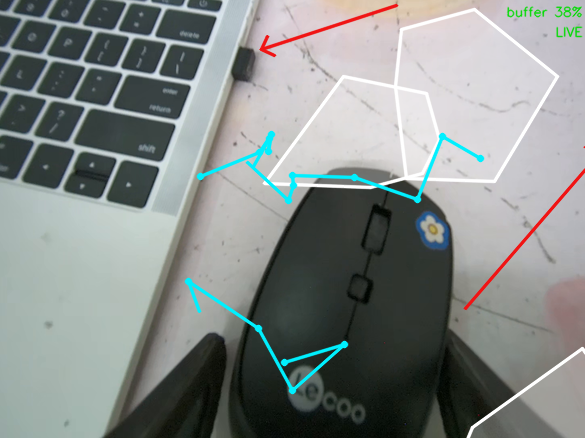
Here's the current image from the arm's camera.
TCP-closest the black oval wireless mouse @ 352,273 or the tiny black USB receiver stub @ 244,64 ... The black oval wireless mouse.
